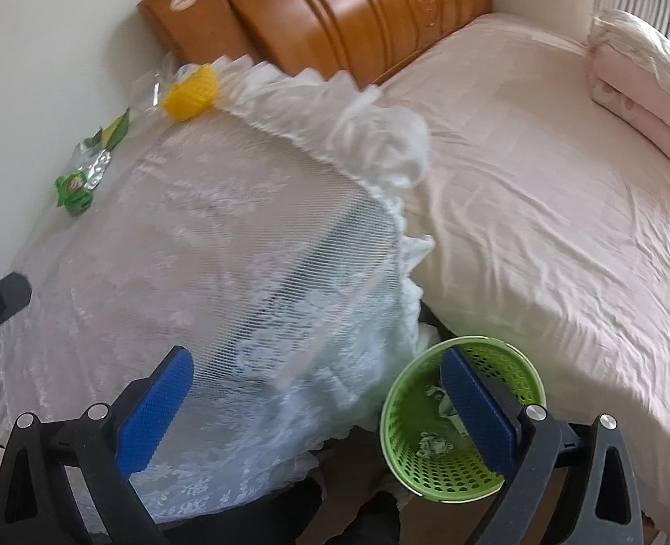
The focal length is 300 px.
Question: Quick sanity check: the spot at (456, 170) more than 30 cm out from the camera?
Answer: Yes.

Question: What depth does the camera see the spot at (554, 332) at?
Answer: ~41.5 cm.

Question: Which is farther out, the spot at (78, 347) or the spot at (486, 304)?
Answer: The spot at (486, 304).

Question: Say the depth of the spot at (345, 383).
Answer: ~35.8 cm.

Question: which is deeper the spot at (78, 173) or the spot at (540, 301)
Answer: The spot at (540, 301).

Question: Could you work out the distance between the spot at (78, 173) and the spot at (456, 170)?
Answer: ~68.6 cm.

